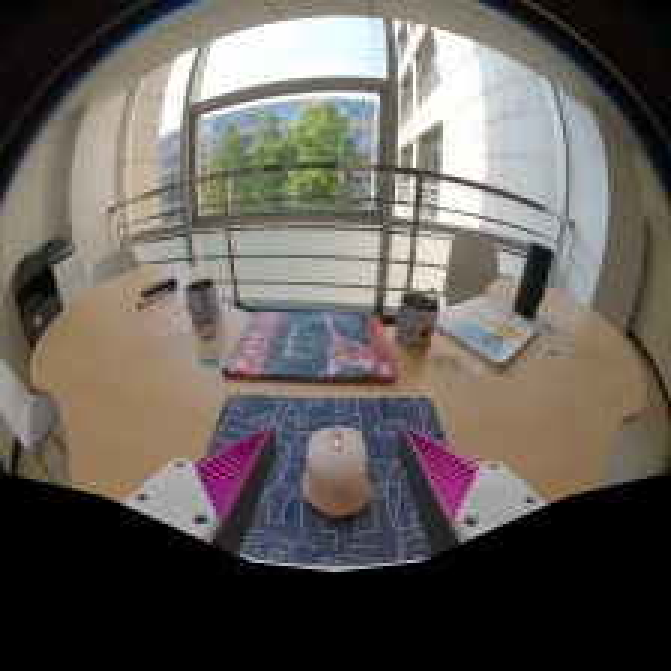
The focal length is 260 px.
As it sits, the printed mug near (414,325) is 3.0 in tall.
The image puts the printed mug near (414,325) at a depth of 17.6 in.
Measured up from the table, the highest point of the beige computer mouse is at 1.8 in.
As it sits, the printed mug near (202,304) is 3.1 in tall.
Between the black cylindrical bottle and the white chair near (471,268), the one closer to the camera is the black cylindrical bottle.
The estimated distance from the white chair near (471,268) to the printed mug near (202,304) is 52.9 in.
